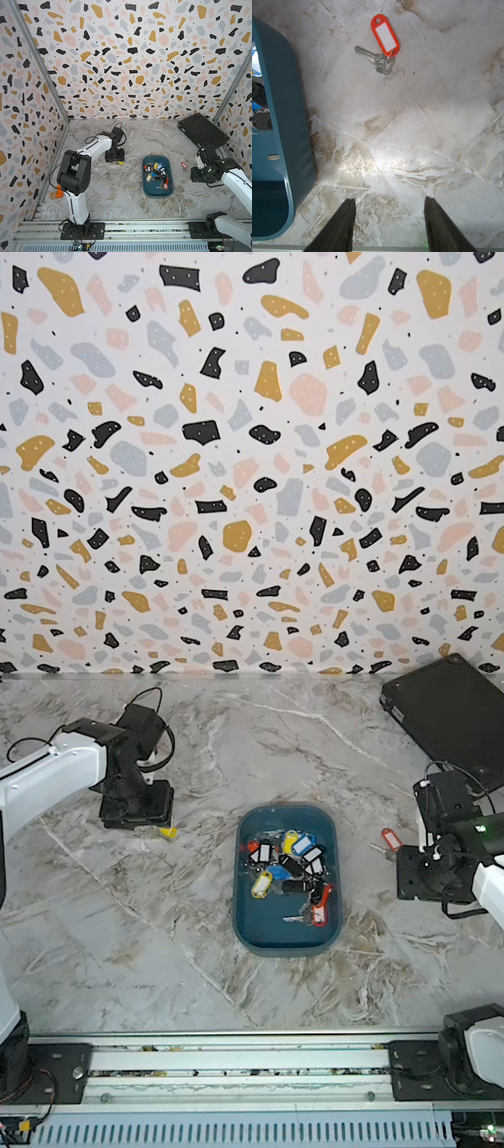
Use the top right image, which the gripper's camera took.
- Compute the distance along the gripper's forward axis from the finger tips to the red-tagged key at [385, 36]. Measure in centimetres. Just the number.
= 13.8
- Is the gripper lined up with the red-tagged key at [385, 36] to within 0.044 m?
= No
